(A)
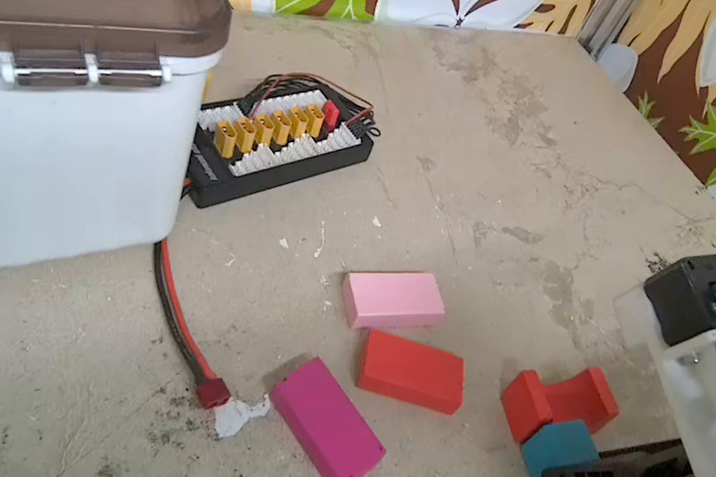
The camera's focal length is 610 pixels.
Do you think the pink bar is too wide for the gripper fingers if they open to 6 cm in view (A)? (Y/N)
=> N.
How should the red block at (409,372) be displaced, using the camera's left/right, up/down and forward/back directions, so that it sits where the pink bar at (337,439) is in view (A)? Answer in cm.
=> 3.5 cm to the left, 2.2 cm down and 4.1 cm back.
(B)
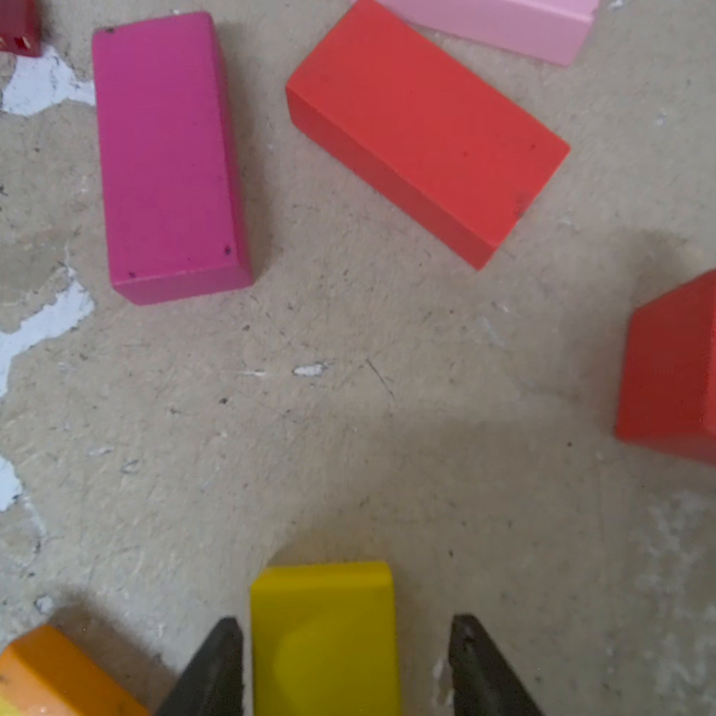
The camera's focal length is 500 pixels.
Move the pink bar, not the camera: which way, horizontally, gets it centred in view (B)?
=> Right.
